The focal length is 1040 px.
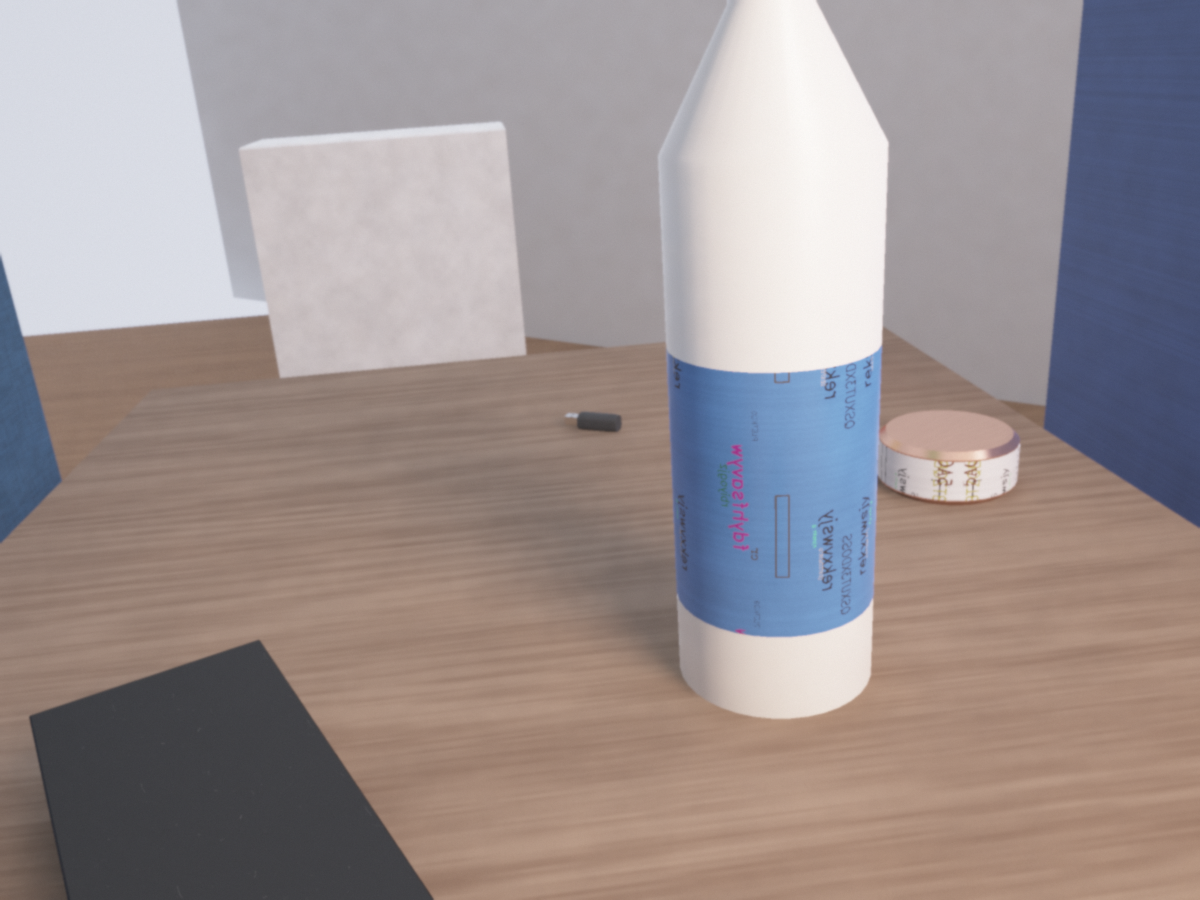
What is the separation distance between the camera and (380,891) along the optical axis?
11.92 inches

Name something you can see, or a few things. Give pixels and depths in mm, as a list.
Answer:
- plug (594,421): 795 mm

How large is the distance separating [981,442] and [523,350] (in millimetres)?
1520

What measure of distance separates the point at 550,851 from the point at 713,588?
124 mm

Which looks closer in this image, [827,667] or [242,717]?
[242,717]

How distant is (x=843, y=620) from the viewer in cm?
43.6

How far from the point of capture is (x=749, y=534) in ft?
1.370

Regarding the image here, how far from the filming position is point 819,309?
1.258ft

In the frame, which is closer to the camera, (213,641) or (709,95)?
(709,95)

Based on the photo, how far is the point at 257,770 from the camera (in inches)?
14.16

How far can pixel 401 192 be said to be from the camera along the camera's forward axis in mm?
1958

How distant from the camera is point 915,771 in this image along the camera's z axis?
0.408 m

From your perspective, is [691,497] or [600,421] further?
[600,421]

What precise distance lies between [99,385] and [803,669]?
4197mm

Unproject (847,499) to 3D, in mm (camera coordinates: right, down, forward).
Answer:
(99, 20, 417)

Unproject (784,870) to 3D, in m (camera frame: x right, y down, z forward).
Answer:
(0.065, 0.147, 0.364)

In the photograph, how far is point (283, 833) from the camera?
12.94 inches

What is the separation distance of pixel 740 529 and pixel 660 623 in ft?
0.407
